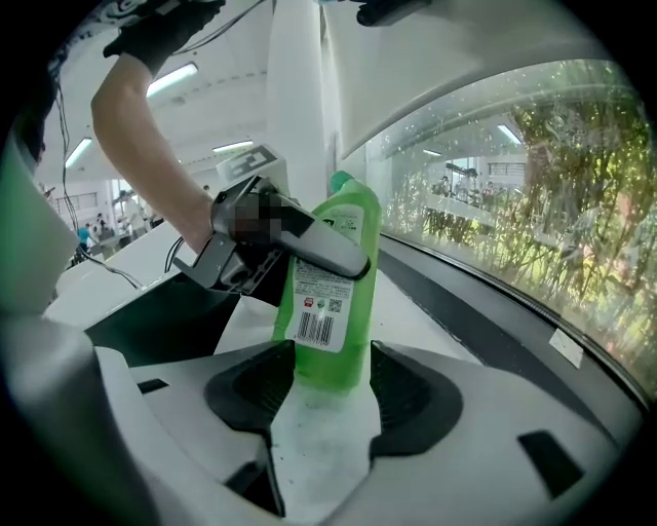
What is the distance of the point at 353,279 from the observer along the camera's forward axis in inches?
3.81

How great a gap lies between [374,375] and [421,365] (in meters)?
0.041

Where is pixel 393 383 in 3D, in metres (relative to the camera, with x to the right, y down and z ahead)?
(0.032, 0.059, 0.062)

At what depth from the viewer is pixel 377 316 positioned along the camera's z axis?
0.803ft

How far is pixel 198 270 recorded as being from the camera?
10.8cm

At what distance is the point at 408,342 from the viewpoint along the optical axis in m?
0.186

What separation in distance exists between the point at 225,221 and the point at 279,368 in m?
0.107

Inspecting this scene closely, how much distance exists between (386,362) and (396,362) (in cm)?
1.0

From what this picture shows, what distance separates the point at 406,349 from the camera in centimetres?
7.2

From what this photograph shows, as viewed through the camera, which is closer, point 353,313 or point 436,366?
point 436,366

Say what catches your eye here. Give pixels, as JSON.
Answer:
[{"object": "long curved window", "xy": [513, 186]}, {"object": "white label", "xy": [320, 309]}]

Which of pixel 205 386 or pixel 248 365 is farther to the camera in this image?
pixel 248 365

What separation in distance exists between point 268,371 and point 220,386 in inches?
1.19

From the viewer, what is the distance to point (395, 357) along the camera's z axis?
65 mm

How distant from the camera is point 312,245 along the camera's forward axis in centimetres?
9.9

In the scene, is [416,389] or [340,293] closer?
[416,389]

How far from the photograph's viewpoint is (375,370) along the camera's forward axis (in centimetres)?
8.2

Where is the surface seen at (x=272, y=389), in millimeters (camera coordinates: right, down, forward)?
(-31, 68, 67)
